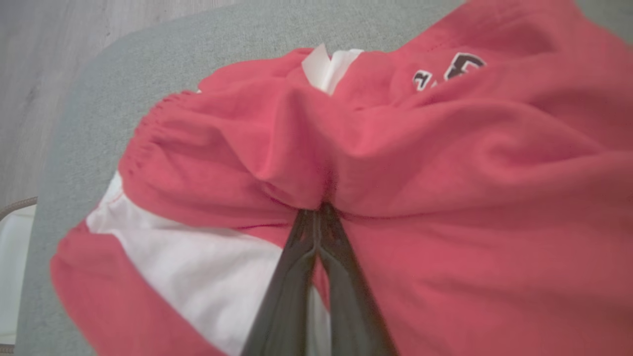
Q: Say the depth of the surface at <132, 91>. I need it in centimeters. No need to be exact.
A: 19 centimeters
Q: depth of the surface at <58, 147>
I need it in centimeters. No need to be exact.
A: 18 centimeters
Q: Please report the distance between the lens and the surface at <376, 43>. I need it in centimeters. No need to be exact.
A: 17 centimeters
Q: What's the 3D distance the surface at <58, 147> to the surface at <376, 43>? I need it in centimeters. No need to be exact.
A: 26 centimeters
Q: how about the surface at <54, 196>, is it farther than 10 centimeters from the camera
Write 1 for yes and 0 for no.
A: 1
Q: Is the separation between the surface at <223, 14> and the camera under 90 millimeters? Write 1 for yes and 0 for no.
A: 0
